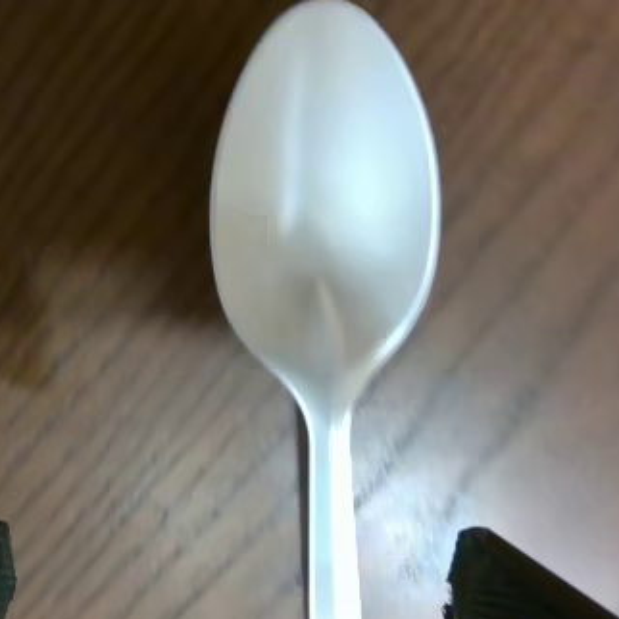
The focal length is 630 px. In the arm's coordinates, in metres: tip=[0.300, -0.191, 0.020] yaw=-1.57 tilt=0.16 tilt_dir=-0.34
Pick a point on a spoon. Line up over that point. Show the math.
Spoon: pixel (323, 179)
Going straight down, the gripper lands at: (218, 471)
Offset right in the picture ≈ 0.017 m
Offset up in the picture ≈ 0.058 m
Picture right, in the arm's axes = (cos(yaw), sin(yaw)) = (cos(-1.57), sin(-1.57)) = (0.001, -1.000)
Picture up, in the arm's axes = (-sin(yaw), cos(yaw)) = (1.000, 0.001)
Move = offset right * picture right + offset up * picture up = 0.017 * (0.001, -1.000) + 0.058 * (1.000, 0.001) = (0.058, -0.017) m
New position = tip + move = (0.300, -0.191) + (0.058, -0.017) = (0.358, -0.208) m
Length of the move = sqrt(0.058^2 + (-0.017)^2) = 0.060 m
Already lined up (within 0.02 m)? 0.060 >= 0.02, so no
